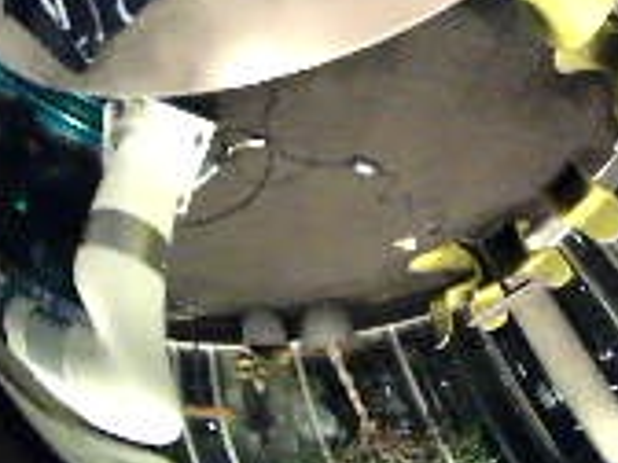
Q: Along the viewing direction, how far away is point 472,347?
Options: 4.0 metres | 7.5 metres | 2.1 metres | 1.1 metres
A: 4.0 metres
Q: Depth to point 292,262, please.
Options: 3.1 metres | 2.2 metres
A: 2.2 metres
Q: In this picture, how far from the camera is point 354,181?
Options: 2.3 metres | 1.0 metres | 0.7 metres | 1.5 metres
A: 1.5 metres
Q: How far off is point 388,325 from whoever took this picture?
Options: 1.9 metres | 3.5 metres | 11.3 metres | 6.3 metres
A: 3.5 metres
